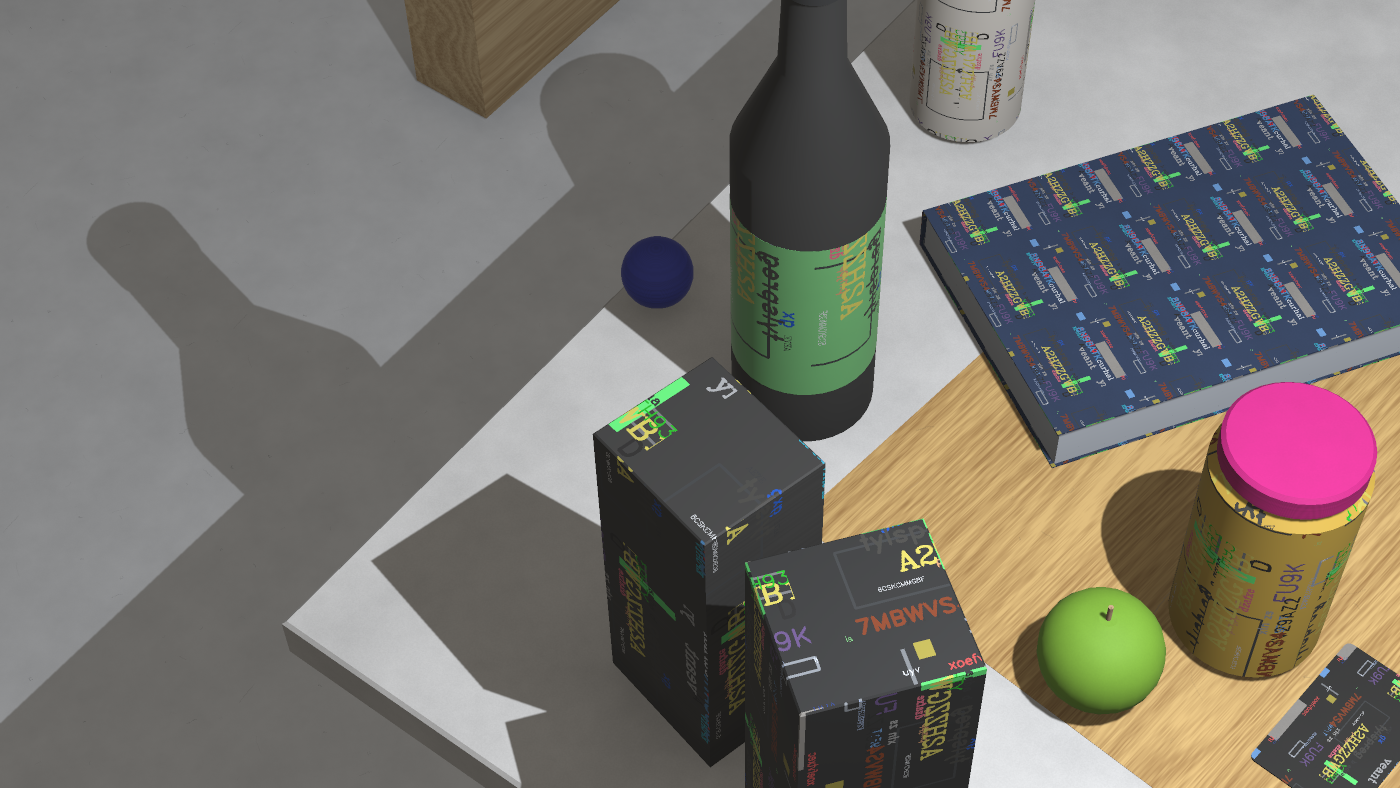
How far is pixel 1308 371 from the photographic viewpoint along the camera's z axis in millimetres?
1206

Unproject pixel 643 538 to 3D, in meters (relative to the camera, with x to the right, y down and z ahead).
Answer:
(-0.024, 0.063, 0.984)

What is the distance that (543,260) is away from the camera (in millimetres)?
2209

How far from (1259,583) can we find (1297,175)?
1.057 feet

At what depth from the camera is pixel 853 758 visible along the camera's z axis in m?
0.903

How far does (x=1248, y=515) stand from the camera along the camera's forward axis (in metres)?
1.005

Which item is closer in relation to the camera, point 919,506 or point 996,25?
point 919,506

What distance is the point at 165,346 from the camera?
7.054 feet

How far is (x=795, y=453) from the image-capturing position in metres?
0.958

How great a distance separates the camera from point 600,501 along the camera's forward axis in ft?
3.293

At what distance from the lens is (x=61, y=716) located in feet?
6.246

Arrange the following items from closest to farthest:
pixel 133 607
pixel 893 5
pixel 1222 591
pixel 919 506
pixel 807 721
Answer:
pixel 807 721 < pixel 1222 591 < pixel 919 506 < pixel 133 607 < pixel 893 5

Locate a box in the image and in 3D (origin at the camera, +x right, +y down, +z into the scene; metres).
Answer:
(693, 540), at (-0.003, 0.060, 0.937)

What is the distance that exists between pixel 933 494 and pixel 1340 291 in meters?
0.250

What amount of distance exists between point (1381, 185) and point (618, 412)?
44.3 cm

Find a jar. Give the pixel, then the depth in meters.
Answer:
[1272, 528], 1.002 meters

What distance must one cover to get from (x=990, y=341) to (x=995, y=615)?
0.548ft

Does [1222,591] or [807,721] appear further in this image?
[1222,591]

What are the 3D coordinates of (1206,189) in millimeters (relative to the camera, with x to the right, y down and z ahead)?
(281, -114, 1262)
